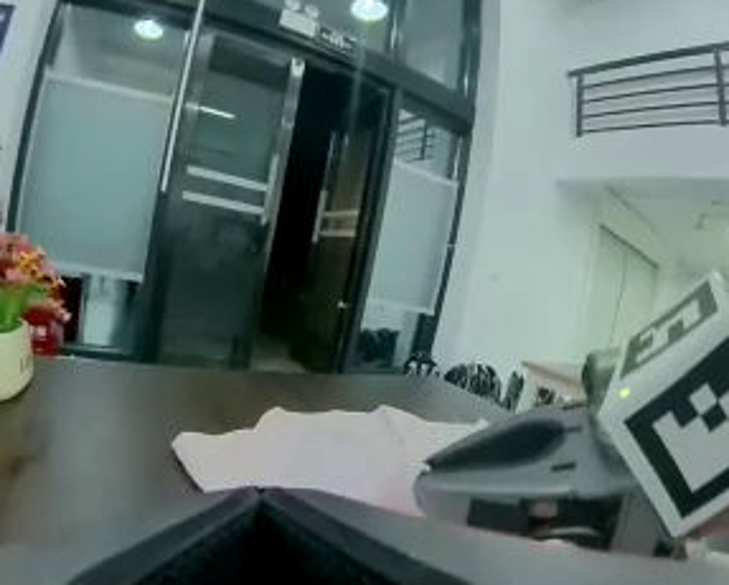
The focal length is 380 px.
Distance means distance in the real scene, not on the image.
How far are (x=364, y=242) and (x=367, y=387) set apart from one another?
2.406 meters

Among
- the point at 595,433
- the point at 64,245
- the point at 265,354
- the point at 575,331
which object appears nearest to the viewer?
the point at 595,433

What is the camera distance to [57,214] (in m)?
1.844

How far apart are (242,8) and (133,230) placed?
171.8 cm

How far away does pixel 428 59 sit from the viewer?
3352mm

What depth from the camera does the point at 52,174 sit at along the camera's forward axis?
1787mm

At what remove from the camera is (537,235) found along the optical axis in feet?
12.884

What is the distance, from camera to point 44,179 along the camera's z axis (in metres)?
1.763

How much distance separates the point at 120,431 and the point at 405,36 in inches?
144.01

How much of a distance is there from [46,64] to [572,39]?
17.078 ft

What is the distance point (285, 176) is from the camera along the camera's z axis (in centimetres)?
292.9

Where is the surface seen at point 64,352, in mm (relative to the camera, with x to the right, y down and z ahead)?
(-1892, 397, 1954)

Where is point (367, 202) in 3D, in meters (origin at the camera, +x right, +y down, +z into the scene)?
(0.034, -0.710, 3.056)

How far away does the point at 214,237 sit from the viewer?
242.6 cm

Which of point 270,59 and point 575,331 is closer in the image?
point 270,59

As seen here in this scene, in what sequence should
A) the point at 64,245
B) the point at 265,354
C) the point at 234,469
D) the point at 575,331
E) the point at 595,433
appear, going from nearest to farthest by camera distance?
the point at 595,433 → the point at 234,469 → the point at 64,245 → the point at 265,354 → the point at 575,331

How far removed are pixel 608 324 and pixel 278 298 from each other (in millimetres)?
4827

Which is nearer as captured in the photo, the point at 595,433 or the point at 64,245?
the point at 595,433

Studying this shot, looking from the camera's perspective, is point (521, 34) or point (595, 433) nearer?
point (595, 433)

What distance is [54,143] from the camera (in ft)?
5.789

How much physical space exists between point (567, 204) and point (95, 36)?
15.154ft

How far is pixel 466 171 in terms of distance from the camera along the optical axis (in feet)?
11.833

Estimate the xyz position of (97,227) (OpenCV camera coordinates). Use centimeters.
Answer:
(-164.4, -42.7, 200.5)
